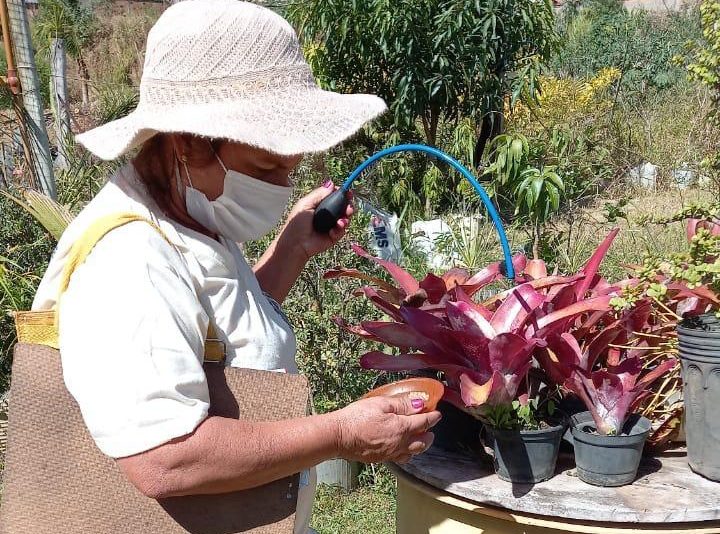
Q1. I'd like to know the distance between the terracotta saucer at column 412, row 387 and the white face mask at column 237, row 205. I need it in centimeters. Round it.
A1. Roughly 33 cm in a straight line.

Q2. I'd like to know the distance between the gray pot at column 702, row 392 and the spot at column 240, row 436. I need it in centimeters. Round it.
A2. Roughly 58 cm in a straight line.

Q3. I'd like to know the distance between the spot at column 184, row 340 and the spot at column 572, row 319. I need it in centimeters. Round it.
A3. Roughly 58 cm in a straight line.

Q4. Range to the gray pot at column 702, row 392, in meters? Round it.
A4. Somewhere near 1.45 m.

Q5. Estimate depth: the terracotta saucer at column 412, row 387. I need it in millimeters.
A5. Looks like 1509 mm.

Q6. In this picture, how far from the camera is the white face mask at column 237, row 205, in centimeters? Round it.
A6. The white face mask at column 237, row 205 sits about 144 cm away.

